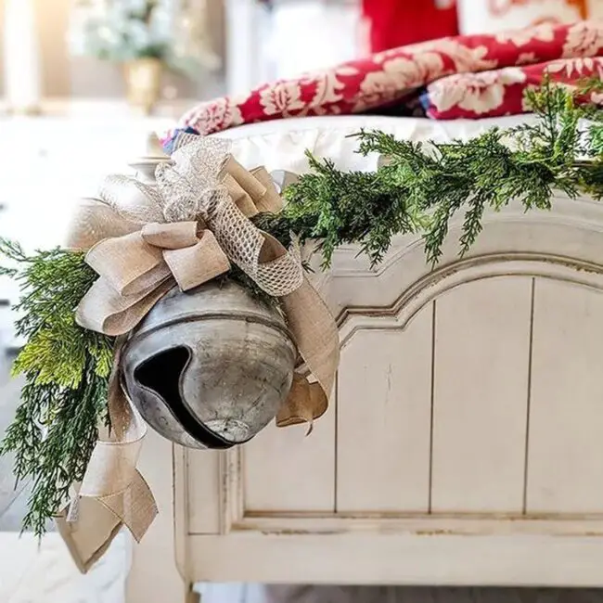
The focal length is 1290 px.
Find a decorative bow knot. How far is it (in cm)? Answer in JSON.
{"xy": [147, 272], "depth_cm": 162.0}
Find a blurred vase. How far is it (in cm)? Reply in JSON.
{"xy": [143, 83], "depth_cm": 407.6}
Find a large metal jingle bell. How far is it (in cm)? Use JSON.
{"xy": [210, 365], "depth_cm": 158.0}
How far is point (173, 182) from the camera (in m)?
1.685
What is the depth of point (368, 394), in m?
1.913
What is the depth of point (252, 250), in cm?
162.3
